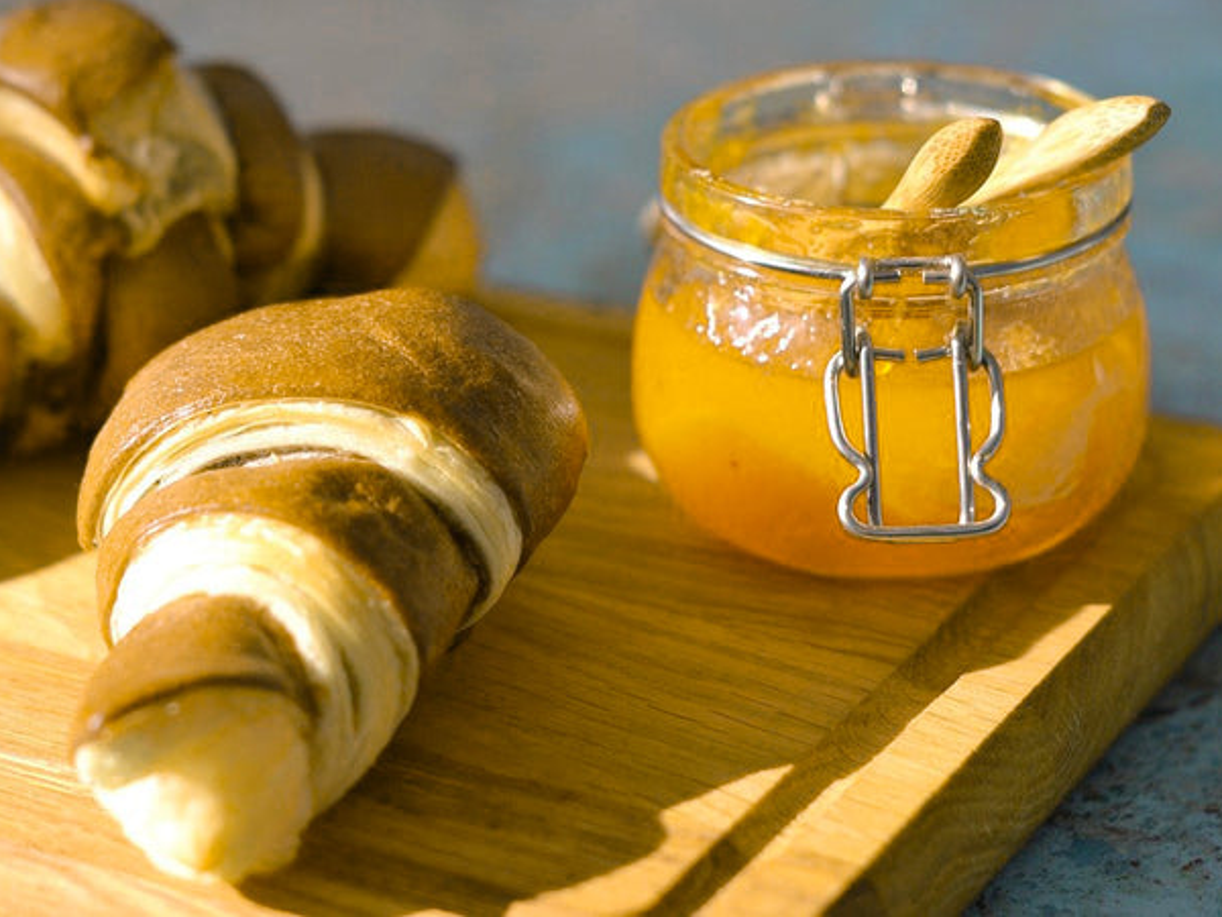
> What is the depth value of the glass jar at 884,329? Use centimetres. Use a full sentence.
From the look of it, the glass jar at 884,329 is 55.3 cm from the camera.
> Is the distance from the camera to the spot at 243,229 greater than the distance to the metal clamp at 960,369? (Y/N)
Y
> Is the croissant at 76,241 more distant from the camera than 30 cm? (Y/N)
Y
